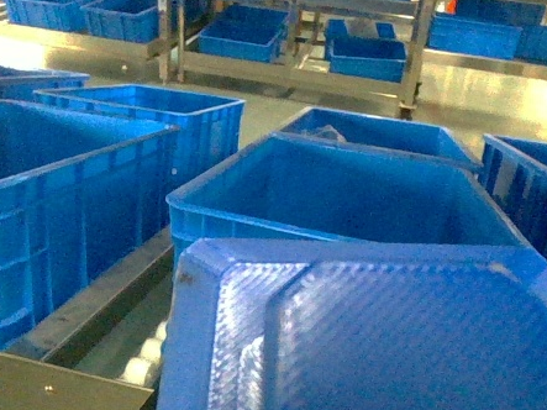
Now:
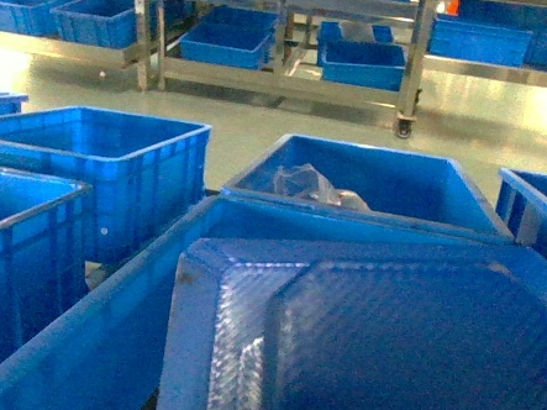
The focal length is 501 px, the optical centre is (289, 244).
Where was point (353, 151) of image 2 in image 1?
[364, 121]
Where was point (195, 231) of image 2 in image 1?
[257, 154]
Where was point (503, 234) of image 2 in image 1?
[477, 164]
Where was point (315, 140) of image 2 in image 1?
[332, 112]
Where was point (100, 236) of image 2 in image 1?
[171, 175]
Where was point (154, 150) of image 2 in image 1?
[209, 112]
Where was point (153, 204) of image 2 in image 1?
[205, 156]
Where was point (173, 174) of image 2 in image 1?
[219, 136]
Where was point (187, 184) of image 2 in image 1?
[226, 147]
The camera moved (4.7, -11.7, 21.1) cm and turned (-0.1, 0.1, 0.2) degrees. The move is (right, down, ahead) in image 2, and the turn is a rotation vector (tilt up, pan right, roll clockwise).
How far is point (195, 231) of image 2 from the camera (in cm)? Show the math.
Same point in image 1: (257, 154)
Lens distortion: small
Corrected for the turn = (257, 154) rotated by (0.1, -0.1, -0.2) degrees = (256, 153)
Parallax in y = 153 - 231 = -78 px
Pixels from centre = 153 - 244 = -91 px
Depth = (focal length * move down - pixels from centre * move ahead) / parallax = (501 * (-11.7) - (-91) * 21.1) / (-78) = (-5861.7 - (-1920.1)) / (-78) = -3941.6 / (-78) = 50.5 cm
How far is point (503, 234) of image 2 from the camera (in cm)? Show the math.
Same point in image 1: (477, 164)
Lens distortion: small
Corrected for the turn = (477, 164) rotated by (0.1, -0.1, -0.2) degrees = (476, 163)
Parallax in y = 163 - 234 = -71 px
Pixels from centre = 163 - 244 = -81 px
Depth = (focal length * move down - pixels from centre * move ahead) / parallax = (501 * (-11.7) - (-81) * 21.1) / (-71) = (-5861.7 - (-1709.1)) / (-71) = -4152.6 / (-71) = 58.5 cm
